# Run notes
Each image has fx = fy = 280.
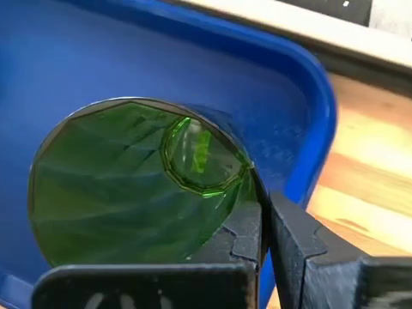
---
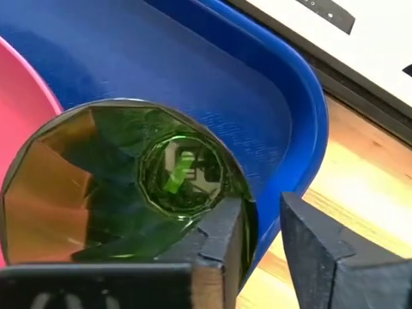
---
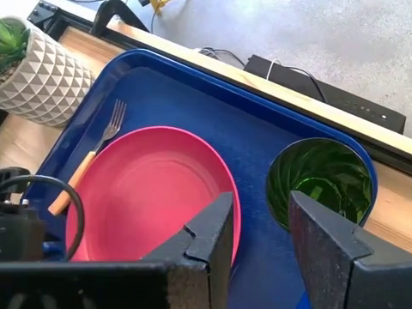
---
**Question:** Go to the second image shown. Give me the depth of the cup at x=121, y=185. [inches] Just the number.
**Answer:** 5

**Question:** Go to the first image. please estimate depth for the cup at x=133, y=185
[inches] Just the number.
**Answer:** 5

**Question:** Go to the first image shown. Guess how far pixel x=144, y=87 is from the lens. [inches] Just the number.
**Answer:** 11

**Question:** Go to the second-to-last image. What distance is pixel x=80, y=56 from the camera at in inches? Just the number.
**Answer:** 8

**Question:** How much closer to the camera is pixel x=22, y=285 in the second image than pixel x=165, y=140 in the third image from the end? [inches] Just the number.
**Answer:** 4

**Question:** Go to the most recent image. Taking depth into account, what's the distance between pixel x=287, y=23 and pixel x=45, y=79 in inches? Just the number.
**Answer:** 50

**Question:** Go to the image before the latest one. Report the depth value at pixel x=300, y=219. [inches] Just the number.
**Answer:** 3

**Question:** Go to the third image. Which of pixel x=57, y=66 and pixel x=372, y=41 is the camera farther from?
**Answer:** pixel x=372, y=41

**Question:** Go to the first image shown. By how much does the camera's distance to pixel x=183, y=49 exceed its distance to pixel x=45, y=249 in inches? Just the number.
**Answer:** 6

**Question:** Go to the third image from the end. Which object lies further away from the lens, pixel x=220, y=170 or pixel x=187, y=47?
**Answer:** pixel x=187, y=47

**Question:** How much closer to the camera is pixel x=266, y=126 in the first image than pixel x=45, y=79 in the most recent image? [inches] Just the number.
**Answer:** 7

